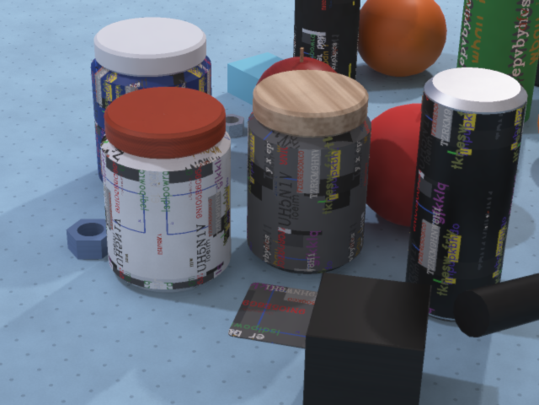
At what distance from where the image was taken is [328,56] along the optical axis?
849 mm

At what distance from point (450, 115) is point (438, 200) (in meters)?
0.050

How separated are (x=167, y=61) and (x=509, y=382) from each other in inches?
11.17

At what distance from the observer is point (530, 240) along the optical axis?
2.194 feet

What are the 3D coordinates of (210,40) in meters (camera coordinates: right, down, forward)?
(-0.055, -0.148, 0.969)

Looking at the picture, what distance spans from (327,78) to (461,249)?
0.133 m

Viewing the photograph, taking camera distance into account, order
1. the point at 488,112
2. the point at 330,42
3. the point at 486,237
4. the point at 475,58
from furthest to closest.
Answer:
1. the point at 330,42
2. the point at 475,58
3. the point at 486,237
4. the point at 488,112

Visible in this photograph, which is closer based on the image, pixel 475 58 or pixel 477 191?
pixel 477 191

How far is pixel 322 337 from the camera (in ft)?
1.592

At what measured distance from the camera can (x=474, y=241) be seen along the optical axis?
0.561m

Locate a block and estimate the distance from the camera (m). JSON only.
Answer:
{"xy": [365, 342], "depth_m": 0.482}

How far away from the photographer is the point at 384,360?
485 mm

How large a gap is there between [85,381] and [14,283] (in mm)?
104

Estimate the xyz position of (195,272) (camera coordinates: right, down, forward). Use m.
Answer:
(-0.042, 0.040, 0.603)

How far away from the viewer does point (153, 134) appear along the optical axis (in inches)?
22.07

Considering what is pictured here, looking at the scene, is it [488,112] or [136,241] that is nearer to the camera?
[488,112]

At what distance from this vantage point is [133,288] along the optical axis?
61.4 cm

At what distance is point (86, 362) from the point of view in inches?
21.80
